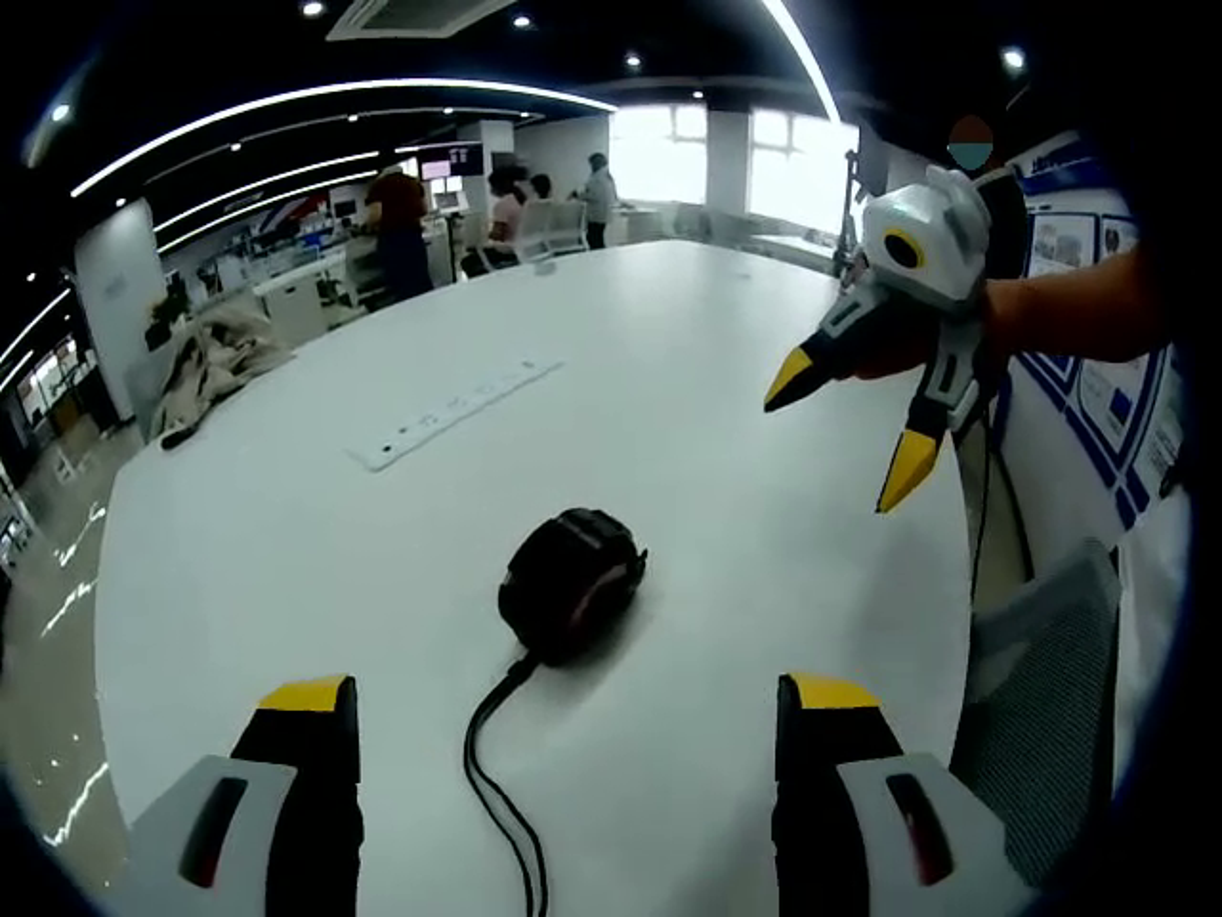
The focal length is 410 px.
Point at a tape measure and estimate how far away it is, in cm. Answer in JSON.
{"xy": [569, 579], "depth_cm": 19.5}
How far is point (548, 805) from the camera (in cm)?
17.0
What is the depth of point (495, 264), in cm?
271.2
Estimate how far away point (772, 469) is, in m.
0.379
